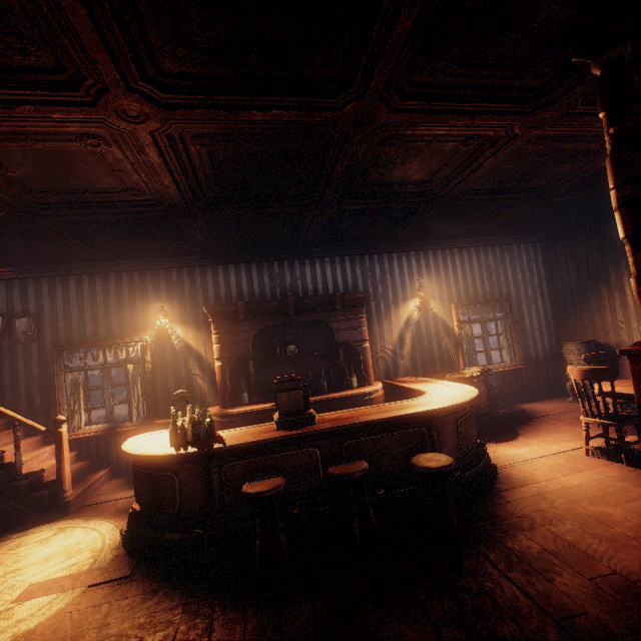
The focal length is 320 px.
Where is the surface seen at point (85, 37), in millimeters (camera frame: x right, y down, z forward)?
(-1416, -1705, 1932)

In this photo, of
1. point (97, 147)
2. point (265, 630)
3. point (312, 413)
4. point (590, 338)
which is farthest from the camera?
point (590, 338)

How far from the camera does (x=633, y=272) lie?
88.1 inches

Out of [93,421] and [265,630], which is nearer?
[265,630]

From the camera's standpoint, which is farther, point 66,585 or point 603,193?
point 603,193

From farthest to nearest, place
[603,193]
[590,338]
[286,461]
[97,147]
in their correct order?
[590,338]
[603,193]
[286,461]
[97,147]

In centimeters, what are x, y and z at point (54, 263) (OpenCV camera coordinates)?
(-482, -102, 580)

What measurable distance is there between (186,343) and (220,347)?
2.63 feet

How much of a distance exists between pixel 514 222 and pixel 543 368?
3.53 m

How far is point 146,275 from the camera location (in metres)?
6.21

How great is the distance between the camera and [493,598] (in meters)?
2.29

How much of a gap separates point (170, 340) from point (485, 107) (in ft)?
19.5

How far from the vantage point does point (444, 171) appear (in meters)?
4.15

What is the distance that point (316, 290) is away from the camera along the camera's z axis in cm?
681

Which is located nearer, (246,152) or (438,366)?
(246,152)

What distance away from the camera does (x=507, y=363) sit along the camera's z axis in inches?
295

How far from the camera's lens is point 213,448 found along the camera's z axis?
3414 millimetres

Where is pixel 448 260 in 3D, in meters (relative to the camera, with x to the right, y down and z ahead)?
(2.97, -1.39, 7.46)

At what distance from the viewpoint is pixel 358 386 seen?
252 inches

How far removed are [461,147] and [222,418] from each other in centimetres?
533

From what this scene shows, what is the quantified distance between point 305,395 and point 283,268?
345 centimetres

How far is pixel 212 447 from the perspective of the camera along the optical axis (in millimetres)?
3428

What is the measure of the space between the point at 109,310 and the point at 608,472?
7989 millimetres
